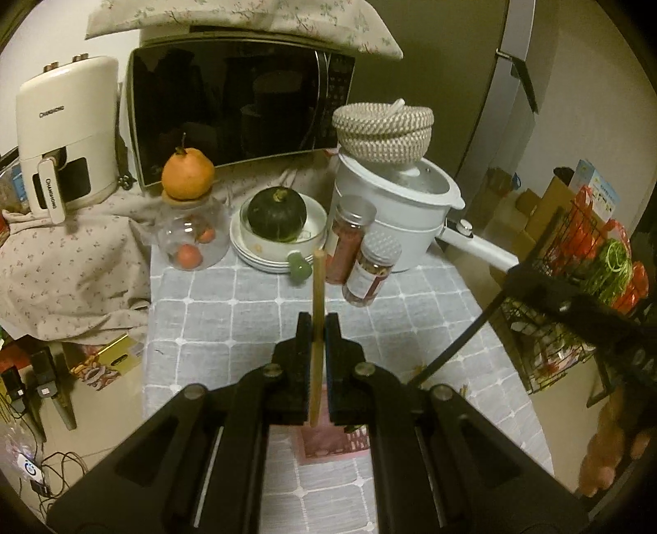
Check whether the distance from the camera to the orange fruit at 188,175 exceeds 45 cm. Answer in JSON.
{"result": false}
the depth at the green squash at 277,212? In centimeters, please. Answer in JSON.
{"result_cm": 38.7}
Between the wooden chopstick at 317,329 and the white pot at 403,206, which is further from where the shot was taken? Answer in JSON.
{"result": "white pot"}
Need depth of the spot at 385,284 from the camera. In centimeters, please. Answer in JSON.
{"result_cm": 44.7}
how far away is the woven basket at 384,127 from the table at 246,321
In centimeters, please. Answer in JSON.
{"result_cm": 34.0}
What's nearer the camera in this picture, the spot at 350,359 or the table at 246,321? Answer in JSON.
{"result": "spot at 350,359"}
